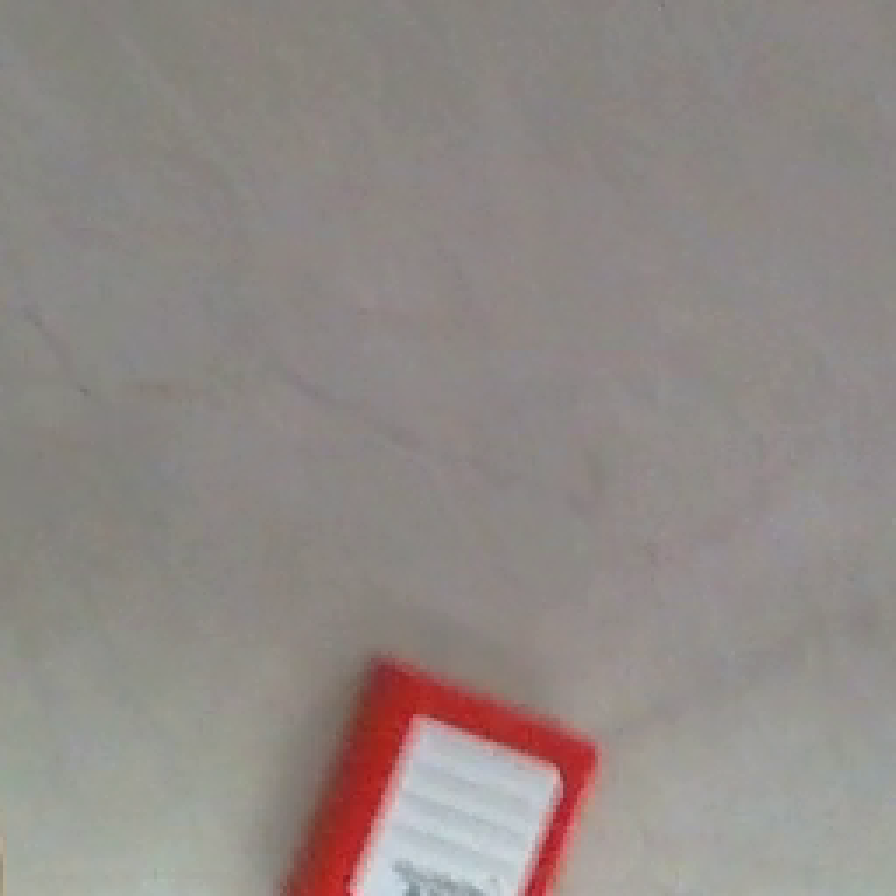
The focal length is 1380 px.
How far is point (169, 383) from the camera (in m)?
0.24
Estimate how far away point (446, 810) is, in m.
0.22
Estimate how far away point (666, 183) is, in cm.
26.6
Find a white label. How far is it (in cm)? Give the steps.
Position in the image: (449, 862)
Endpoints: (383, 808), (534, 863)
Apparent span = sqrt((534 - 383)^2 + (863 - 808)^2) = 161 px
Real span ≈ 2.7 cm
Distance = focal length * real span / apparent span = 1380 * 2.7 / 161 = 23.1 cm
